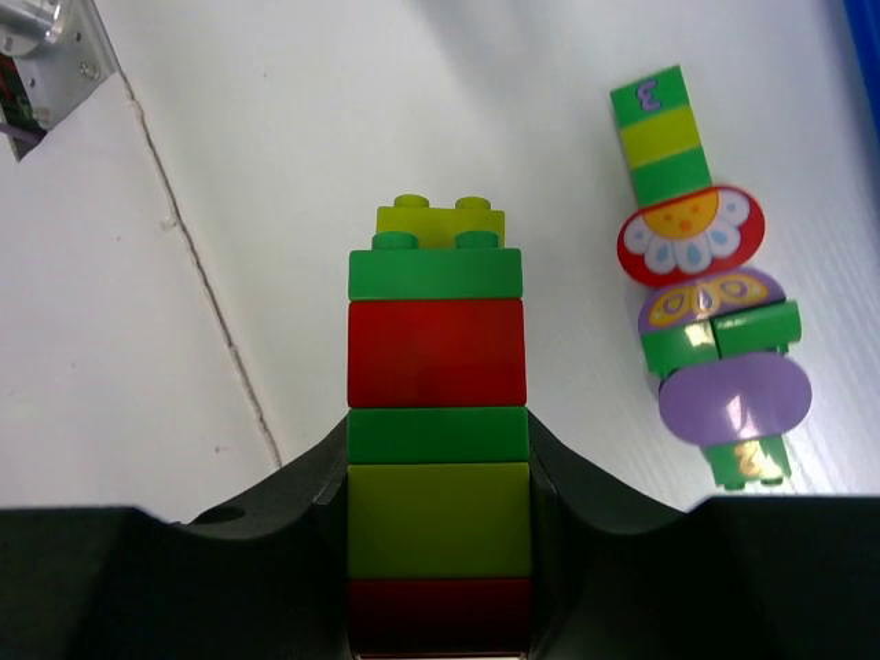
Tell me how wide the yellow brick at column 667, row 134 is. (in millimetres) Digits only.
18
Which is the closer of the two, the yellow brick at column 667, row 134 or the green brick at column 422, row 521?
green brick
